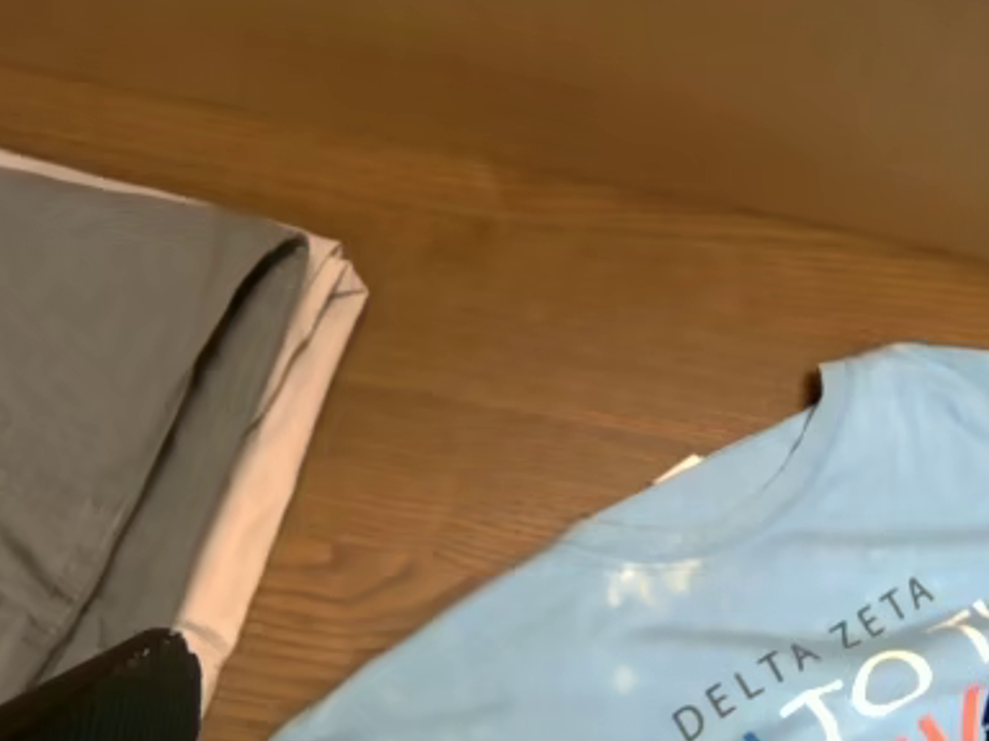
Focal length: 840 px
How much more must the gripper move forward for its fingers to be level with the light blue T-shirt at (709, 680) (cm)? 22
How much more must the gripper move forward for its fingers to be level with the white cloth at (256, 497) (cm)? 26
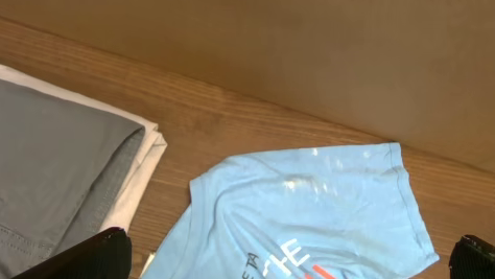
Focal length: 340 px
How much more must the gripper move forward for its fingers to be level with the light blue T-shirt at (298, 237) (cm)? 27
How much more must the gripper move forward for its fingers to be level with the white cloth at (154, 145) (cm)? 31
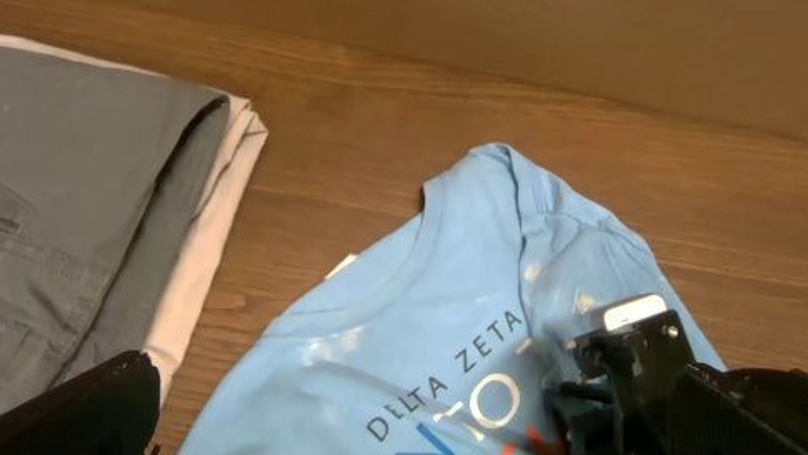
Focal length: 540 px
How much more must the gripper move forward for its fingers to be level with the grey trousers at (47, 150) (cm)? 26
How much more must the gripper move forward for its fingers to be level with the white cloth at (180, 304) (cm)? 24
